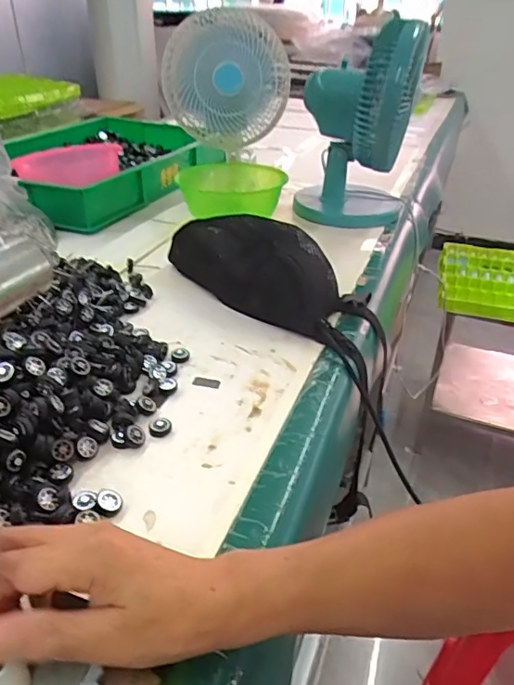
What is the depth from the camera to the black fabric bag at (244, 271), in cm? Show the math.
Edge pixels: (175, 232), (339, 298)
True size parallel to the image plane ≈ 23.1 cm
Apparent size = √((339 - 175)² + (298 - 232)²) = 177 px
Focal length ≈ 530 px
Distance = focal length · true size / apparent size = 530 · 23.1 / 177 = 69.2 cm
